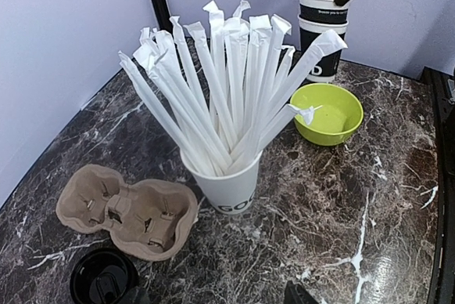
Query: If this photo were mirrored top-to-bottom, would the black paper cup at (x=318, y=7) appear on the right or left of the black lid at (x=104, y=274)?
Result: right
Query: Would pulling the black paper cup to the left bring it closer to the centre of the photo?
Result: yes
